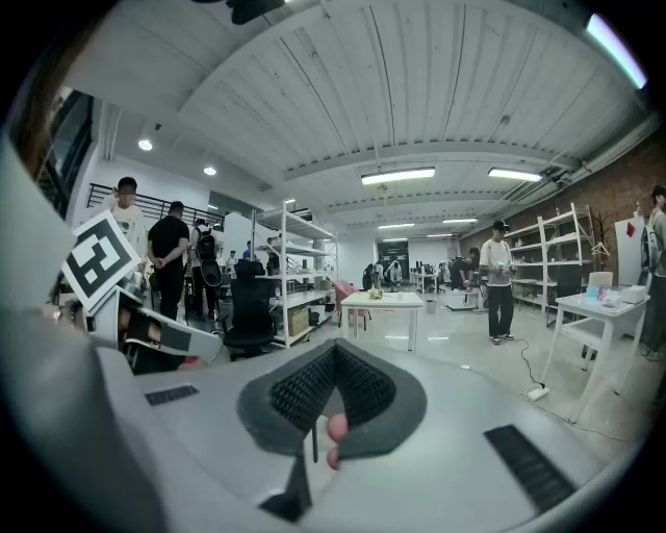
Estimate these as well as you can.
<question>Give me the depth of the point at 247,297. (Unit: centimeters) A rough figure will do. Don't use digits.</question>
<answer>one hundred seventy-six centimetres</answer>
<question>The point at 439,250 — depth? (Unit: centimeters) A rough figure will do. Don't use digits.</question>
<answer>five hundred ten centimetres</answer>
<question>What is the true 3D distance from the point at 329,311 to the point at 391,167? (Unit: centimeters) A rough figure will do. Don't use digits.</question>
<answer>three hundred sixteen centimetres</answer>
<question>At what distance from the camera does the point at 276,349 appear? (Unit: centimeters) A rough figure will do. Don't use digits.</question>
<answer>one hundred eighty-six centimetres</answer>
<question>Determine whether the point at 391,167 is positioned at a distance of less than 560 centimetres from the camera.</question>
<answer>yep</answer>
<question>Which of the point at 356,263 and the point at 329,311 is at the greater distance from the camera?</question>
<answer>the point at 356,263</answer>
